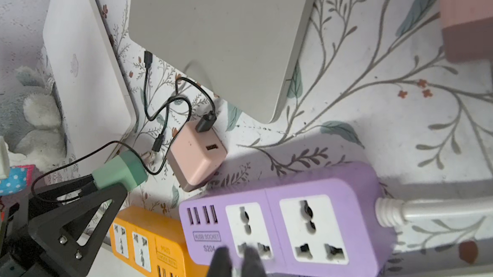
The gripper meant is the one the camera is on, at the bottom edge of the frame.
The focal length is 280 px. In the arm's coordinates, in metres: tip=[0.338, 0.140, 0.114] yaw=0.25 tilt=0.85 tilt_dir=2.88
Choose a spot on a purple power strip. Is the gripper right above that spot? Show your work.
Purple power strip: at (305, 219)
Spot straight below the gripper: (336, 201)
Gap right in the image ≈ -0.019 m
Gap up in the image ≈ -0.016 m
Image right, in the arm's axes = (cos(yaw), sin(yaw)) = (cos(0.25), sin(0.25)) = (0.969, 0.247)
Image up, in the arm's axes = (-sin(yaw), cos(yaw)) = (-0.247, 0.969)
Move = gap right × image right + gap up × image up = -0.019 × (0.969, 0.247) + (-0.016) × (-0.247, 0.969) = (-0.014, -0.020) m
Target = tip + move = (0.338, 0.140) + (-0.014, -0.020) = (0.324, 0.120) m
Distance to move = √((-0.014)² + (-0.020)²) = 0.024 m
Lined up (within 0.02 m)? 0.024 ≥ 0.02, so no
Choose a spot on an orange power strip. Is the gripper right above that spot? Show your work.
Orange power strip: at (147, 238)
Spot straight below the gripper: (336, 201)
Gap right in the image ≈ -0.195 m
Gap up in the image ≈ -0.094 m
Image right, in the arm's axes = (cos(yaw), sin(yaw)) = (cos(0.25), sin(0.25)) = (0.969, 0.247)
Image up, in the arm's axes = (-sin(yaw), cos(yaw)) = (-0.247, 0.969)
Move = gap right × image right + gap up × image up = -0.195 × (0.969, 0.247) + (-0.094) × (-0.247, 0.969) = (-0.166, -0.139) m
Target = tip + move = (0.338, 0.140) + (-0.166, -0.139) = (0.172, 0.001) m
Distance to move = √((-0.166)² + (-0.139)²) = 0.217 m
Lined up (within 0.02 m)? 0.217 ≥ 0.02, so no
